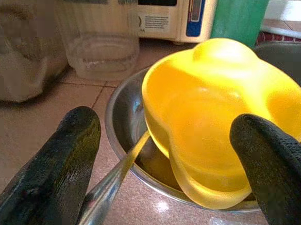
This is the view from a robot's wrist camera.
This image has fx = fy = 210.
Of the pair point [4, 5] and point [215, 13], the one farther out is point [215, 13].
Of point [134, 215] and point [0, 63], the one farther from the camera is point [0, 63].
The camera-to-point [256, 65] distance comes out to 6.7 in.
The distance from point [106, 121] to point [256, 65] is 5.2 in.
